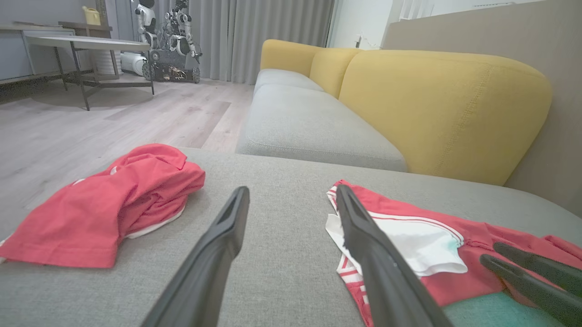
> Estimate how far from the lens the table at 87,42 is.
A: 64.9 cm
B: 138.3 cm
B
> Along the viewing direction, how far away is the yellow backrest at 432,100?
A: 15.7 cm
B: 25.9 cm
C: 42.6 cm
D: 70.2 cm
D
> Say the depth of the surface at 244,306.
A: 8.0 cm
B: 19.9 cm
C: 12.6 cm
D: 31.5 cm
B
